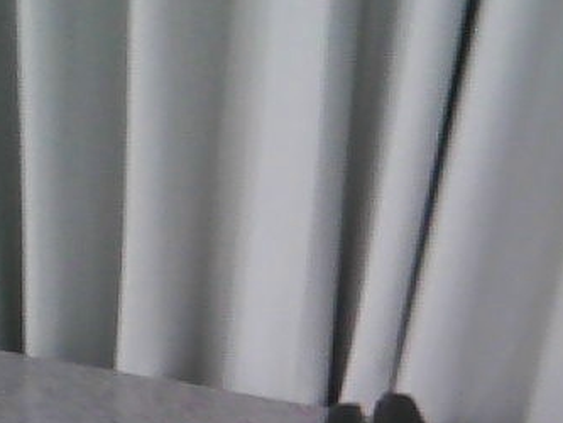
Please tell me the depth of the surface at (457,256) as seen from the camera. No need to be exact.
65 cm.
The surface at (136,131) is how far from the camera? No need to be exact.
68 cm.
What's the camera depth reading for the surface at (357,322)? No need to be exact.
69 cm.
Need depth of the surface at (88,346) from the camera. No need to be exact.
79 cm.
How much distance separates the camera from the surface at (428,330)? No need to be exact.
67 cm.
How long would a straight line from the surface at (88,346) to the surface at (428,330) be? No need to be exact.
32 cm.
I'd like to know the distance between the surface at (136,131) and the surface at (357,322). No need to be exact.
24 cm.
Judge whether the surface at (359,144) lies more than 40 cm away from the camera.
Yes.
